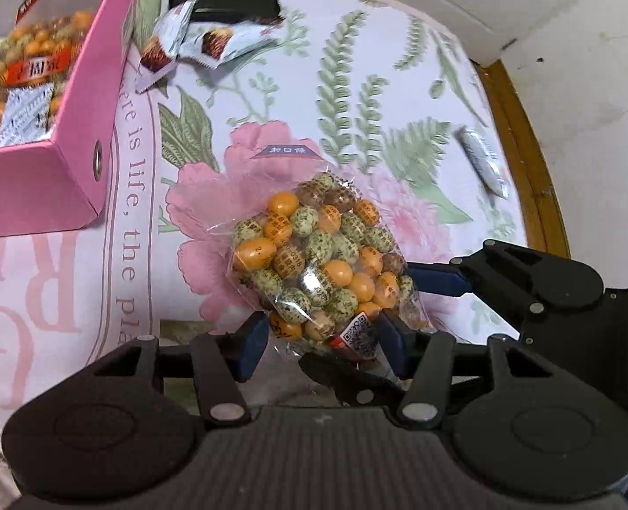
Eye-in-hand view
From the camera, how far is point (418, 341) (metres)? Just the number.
0.113
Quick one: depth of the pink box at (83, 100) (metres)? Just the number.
0.120
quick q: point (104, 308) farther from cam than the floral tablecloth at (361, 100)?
no
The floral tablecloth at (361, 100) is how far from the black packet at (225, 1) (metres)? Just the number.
0.179
